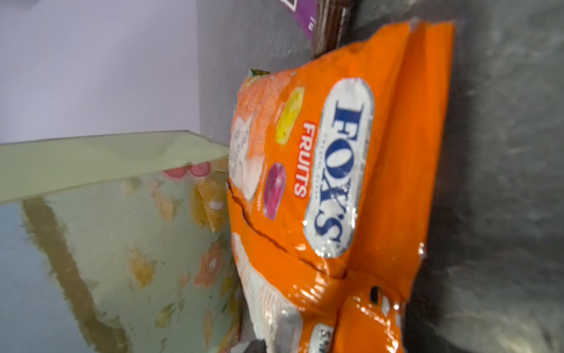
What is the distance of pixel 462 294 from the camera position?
0.207 feet

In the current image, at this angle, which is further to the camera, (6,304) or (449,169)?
(6,304)

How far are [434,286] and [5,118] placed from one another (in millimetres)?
712

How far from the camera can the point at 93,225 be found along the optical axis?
17.5 cm

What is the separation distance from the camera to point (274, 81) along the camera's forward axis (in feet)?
0.35

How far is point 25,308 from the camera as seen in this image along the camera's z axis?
14.9cm

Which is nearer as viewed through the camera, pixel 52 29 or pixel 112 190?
pixel 112 190

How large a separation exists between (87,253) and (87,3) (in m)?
0.56

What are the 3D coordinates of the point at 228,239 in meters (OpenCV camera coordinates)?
(-0.044, 0.050, 0.243)

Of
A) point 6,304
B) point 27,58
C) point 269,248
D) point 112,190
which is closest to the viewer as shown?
point 269,248

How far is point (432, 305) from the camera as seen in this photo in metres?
0.07

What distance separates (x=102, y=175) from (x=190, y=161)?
0.184 feet

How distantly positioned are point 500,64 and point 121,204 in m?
0.20

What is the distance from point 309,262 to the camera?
0.07 meters

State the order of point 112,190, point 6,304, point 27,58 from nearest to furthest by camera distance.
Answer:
point 6,304, point 112,190, point 27,58

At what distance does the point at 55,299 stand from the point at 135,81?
0.53m

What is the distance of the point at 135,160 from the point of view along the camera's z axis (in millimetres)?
220

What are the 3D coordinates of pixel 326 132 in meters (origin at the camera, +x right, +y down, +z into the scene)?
(0.011, -0.010, 0.067)

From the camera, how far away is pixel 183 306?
0.703 ft

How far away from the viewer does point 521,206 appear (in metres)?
0.05

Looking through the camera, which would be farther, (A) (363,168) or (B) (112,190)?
(B) (112,190)

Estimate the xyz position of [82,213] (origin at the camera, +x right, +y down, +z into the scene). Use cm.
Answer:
(-11.0, 2.0, 17.3)

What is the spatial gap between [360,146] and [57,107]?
0.67 metres
